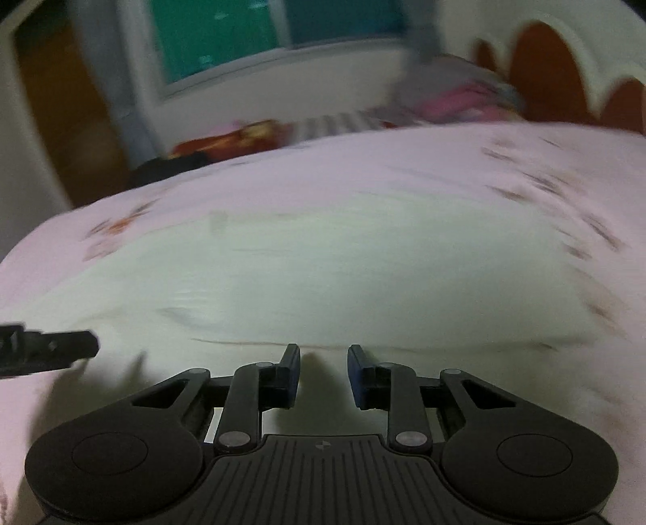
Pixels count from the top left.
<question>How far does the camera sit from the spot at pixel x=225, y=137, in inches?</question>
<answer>48.8</answer>
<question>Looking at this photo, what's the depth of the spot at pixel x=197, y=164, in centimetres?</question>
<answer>100.2</answer>
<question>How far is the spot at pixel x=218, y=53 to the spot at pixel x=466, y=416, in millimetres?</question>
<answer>2016</answer>
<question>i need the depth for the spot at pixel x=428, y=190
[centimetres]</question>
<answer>28.0</answer>
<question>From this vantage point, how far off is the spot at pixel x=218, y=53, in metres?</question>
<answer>1.361</answer>
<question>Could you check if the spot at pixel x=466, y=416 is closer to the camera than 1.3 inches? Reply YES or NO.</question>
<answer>NO</answer>
